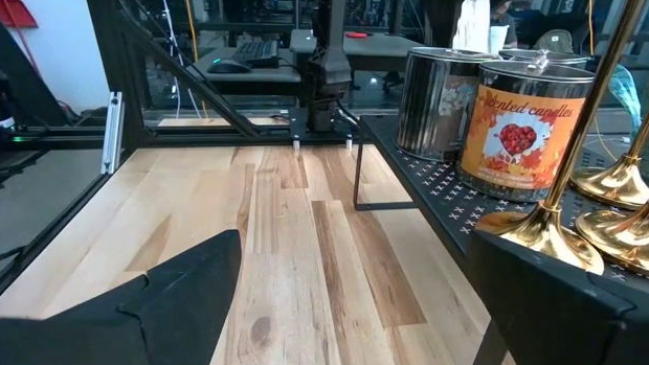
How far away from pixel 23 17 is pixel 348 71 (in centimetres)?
333.4

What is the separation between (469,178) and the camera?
0.264 meters

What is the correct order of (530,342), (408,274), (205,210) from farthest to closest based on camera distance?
(205,210), (408,274), (530,342)

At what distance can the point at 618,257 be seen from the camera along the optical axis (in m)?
0.189

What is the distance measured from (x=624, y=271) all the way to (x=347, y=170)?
0.439 meters

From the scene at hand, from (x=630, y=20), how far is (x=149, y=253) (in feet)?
1.441

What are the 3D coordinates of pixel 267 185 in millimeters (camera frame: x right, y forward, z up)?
(-91, 543, -5)

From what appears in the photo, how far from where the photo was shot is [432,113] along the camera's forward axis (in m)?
0.284

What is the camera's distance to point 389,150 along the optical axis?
1.085ft

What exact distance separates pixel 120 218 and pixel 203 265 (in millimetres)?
445

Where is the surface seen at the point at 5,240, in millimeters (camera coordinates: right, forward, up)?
(-376, 401, -68)

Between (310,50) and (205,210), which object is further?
(310,50)

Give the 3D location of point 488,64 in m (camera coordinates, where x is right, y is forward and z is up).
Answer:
(0.123, 0.251, 0.088)

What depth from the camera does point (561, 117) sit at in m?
0.221

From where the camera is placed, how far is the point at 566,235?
0.190 meters

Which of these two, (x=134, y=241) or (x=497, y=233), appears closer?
(x=497, y=233)

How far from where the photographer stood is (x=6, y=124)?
2.039 ft

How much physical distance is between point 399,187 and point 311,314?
28.9 centimetres

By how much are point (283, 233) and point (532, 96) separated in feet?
1.012

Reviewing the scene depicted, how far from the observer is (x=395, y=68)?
1100 millimetres

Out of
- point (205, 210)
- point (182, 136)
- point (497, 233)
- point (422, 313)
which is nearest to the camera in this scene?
point (497, 233)

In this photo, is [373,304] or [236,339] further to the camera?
[373,304]

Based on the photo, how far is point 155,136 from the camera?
666 mm
